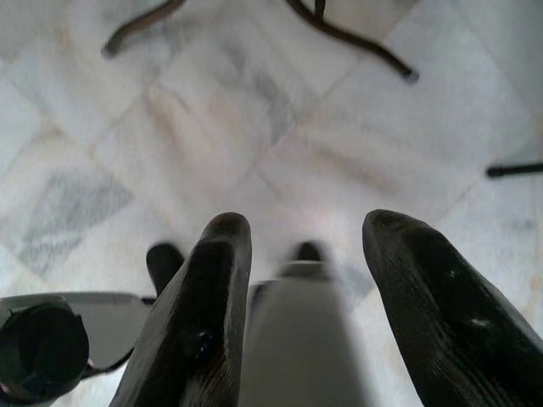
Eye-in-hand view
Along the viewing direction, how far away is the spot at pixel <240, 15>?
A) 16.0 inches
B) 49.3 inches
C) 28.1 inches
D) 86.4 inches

C) 28.1 inches

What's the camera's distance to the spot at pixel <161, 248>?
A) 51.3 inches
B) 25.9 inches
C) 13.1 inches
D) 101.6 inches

B) 25.9 inches

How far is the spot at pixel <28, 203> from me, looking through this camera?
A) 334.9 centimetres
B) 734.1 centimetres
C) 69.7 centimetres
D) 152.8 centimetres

C) 69.7 centimetres

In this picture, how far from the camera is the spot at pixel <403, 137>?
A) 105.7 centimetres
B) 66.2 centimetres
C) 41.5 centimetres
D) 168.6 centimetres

B) 66.2 centimetres

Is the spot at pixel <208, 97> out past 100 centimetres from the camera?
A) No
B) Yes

A) No

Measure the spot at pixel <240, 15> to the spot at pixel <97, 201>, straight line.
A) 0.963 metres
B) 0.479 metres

B) 0.479 metres

